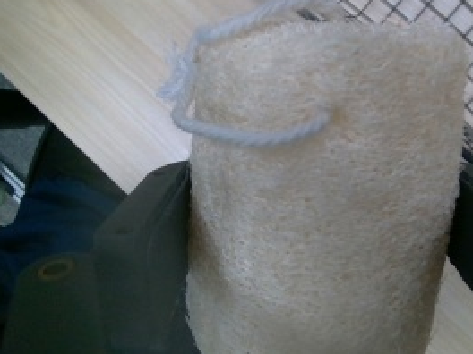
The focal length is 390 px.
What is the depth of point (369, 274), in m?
0.08
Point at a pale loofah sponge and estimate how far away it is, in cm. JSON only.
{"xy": [319, 190], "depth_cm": 7.1}
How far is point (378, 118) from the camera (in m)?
0.07
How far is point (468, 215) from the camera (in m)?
0.09
